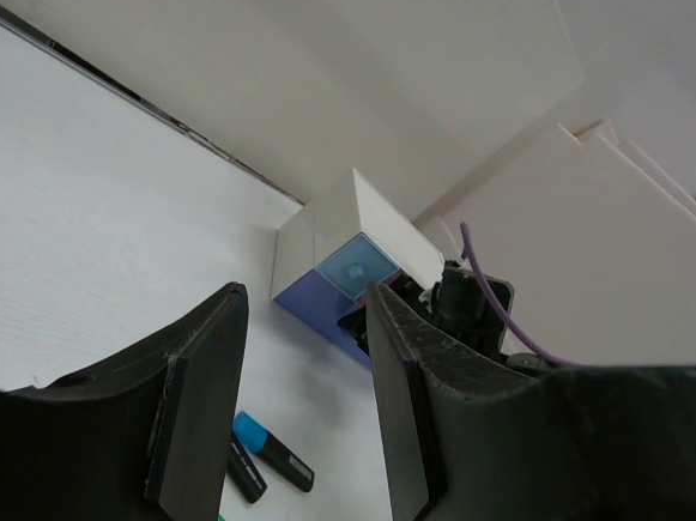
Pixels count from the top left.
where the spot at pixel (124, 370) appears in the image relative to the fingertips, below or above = below
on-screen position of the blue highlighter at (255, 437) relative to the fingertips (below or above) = below
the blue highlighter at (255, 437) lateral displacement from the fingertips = left: 58 mm
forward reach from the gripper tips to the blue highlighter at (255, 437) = 50 mm
